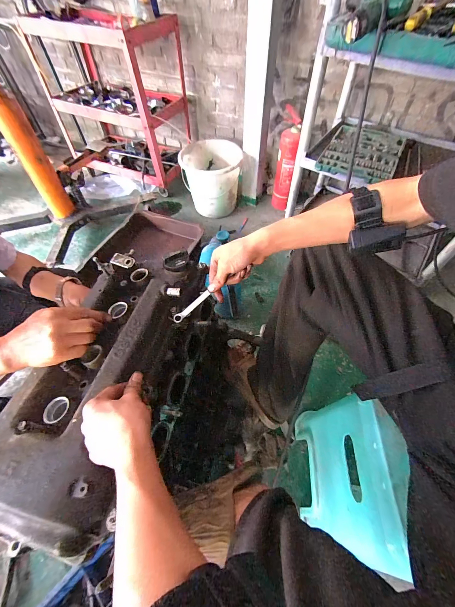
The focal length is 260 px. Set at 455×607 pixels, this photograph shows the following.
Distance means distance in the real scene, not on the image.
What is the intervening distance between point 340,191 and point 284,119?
1.687 feet

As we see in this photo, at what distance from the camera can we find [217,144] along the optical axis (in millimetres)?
1482

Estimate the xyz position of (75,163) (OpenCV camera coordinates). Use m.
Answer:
(-0.811, -0.751, 1.400)

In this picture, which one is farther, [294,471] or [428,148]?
[428,148]

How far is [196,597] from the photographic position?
0.457 feet

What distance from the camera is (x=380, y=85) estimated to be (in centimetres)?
116.5

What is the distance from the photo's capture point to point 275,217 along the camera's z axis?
61.17 inches

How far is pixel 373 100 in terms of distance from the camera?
3.965 ft

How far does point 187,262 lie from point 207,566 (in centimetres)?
43.4

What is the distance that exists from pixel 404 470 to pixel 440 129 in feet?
4.84

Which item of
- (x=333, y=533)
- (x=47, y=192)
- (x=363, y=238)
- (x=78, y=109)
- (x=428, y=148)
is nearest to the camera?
(x=363, y=238)

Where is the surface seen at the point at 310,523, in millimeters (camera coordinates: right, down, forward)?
(223, 589, 668)

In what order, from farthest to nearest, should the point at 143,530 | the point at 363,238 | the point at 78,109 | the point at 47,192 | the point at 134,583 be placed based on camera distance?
1. the point at 78,109
2. the point at 47,192
3. the point at 363,238
4. the point at 143,530
5. the point at 134,583

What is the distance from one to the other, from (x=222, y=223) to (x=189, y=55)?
92.7 centimetres

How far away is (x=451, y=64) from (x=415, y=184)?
1.992 ft

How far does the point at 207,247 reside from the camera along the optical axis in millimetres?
1212

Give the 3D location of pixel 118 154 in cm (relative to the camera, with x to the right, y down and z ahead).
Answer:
(-71.9, -98.4, 172.2)

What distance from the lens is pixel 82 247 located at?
1.43 m

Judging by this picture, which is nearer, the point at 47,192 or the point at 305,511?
the point at 305,511

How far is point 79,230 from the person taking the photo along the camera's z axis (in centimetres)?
146.2

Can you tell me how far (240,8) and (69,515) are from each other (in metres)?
1.92

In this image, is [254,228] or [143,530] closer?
[143,530]

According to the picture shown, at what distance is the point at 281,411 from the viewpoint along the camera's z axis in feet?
2.09
